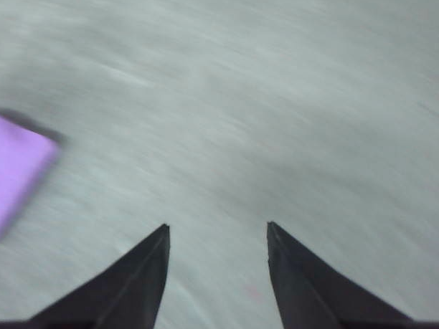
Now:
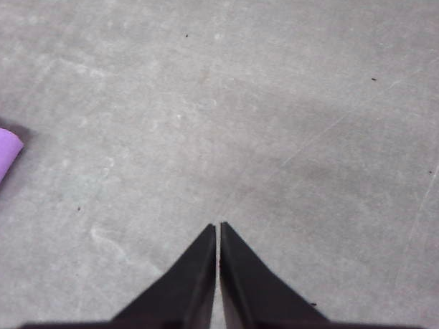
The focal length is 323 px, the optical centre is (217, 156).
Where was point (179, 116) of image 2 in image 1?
[218, 134]
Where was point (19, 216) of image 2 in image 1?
[46, 224]
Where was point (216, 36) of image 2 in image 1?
[263, 52]
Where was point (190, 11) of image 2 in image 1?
[237, 24]
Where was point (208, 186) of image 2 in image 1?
[245, 211]
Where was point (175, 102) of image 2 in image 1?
[215, 118]
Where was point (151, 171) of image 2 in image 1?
[185, 190]
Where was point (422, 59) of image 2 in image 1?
out of view
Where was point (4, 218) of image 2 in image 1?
[30, 225]
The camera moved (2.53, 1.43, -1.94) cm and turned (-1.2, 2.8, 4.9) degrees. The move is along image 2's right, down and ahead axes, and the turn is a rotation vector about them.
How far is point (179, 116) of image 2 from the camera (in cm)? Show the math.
Same point in image 1: (218, 134)
Lens distortion: small
With the camera's turn undone = (218, 134) rotated by (1.2, -2.8, -4.9) degrees = (200, 128)
Disparity in x = 200 − 179 = 21 px
Pixels from centre = 200 − 217 = -17 px
Depth = (focal length × move right − pixels from centre × move ahead) ÷ disparity = (323 × 2.53 − (-17) × (-1.94)) ÷ 21 = (817.19 − 32.98) ÷ 21 = 784.21 ÷ 21 = 37.3 cm
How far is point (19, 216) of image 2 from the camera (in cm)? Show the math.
Same point in image 1: (46, 224)
Lens distortion: small
With the camera's turn undone = (46, 224) rotated by (1.2, -2.8, -4.9) degrees = (33, 234)
Disparity in y = 234 − 216 = 18 px
Pixels from centre = 234 − 156 = 78 px
Depth = (focal length × move down − pixels from centre × move ahead) ÷ disparity = (323 × 1.43 − 78 × (-1.94)) ÷ 18 = (461.89 − (-151.32)) ÷ 18 = 613.21 ÷ 18 = 34.1 cm
